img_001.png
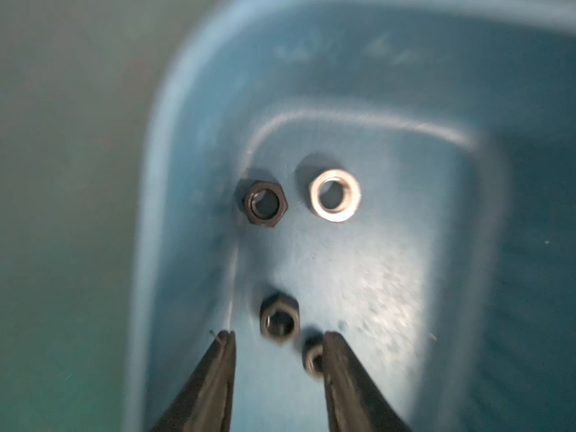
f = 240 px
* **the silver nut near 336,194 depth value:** 124 millimetres
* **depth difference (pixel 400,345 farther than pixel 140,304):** 71 millimetres
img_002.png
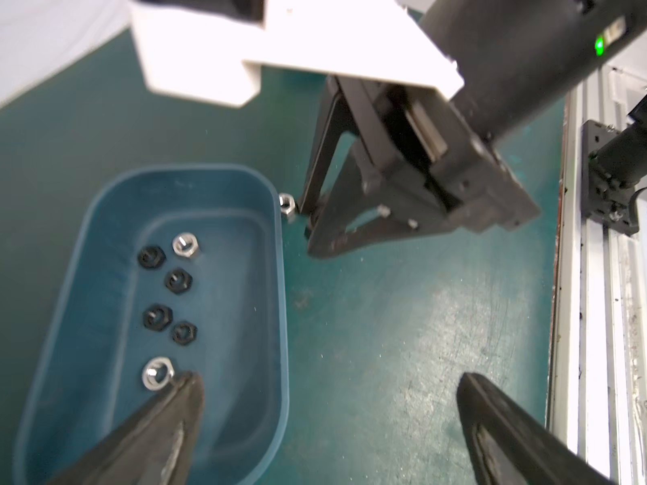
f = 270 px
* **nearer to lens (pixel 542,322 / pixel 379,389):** pixel 379,389
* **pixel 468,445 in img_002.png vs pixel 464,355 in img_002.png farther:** pixel 464,355 in img_002.png
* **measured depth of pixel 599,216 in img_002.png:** 263 millimetres
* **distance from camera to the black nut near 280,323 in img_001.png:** 130 millimetres
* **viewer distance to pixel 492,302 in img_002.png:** 217 millimetres
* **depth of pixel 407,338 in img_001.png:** 139 millimetres
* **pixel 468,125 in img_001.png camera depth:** 120 millimetres
